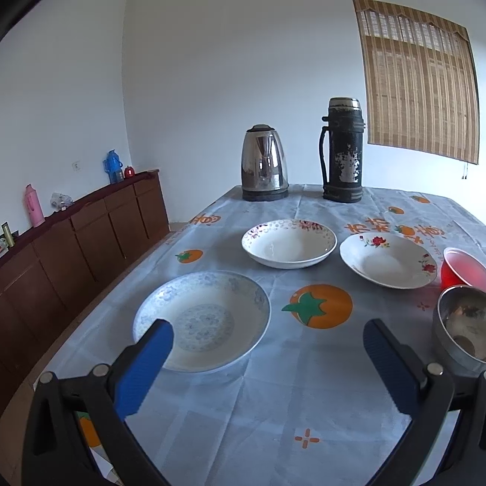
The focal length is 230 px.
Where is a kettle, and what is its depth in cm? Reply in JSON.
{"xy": [264, 168], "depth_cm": 68.9}
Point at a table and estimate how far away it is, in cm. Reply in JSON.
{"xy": [311, 411], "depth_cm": 17.8}
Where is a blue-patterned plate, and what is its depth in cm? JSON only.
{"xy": [202, 320], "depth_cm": 28.6}
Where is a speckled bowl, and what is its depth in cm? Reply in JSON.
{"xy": [289, 243], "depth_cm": 46.3}
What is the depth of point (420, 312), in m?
0.27
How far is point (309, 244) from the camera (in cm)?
45.0
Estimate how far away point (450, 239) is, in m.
0.43
